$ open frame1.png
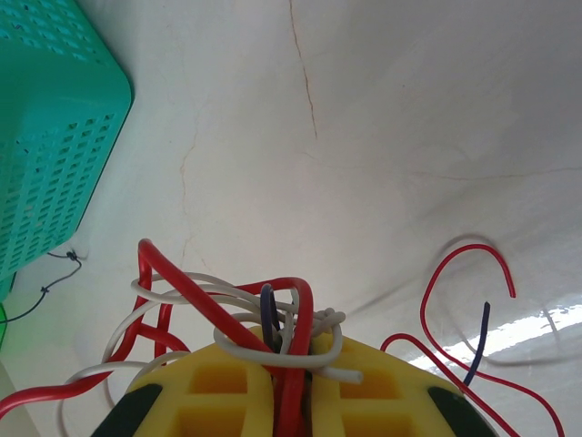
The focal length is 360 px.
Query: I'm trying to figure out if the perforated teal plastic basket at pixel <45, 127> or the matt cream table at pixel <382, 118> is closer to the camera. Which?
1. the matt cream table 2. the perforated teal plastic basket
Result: 1.
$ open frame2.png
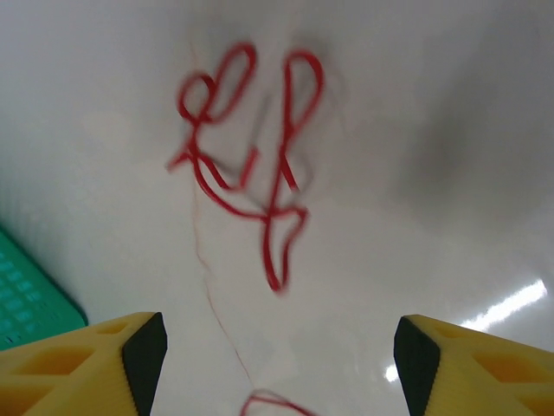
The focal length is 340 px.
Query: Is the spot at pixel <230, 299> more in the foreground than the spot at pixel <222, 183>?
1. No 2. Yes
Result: 1.
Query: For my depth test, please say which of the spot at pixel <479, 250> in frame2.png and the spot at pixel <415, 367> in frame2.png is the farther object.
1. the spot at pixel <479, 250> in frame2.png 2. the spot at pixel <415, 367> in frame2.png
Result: 1.
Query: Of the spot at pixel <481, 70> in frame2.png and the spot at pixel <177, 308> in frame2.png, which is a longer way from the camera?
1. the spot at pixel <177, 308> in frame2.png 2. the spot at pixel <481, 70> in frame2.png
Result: 1.
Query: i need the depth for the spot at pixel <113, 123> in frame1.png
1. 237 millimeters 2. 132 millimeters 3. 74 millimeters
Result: 1.
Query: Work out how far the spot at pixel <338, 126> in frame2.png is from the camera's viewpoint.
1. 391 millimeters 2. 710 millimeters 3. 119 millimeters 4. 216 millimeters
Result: 3.
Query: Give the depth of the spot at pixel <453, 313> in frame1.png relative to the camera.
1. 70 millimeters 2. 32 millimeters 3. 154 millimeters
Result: 3.
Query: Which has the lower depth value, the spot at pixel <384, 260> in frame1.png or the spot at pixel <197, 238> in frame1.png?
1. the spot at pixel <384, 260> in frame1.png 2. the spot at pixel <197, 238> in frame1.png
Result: 1.
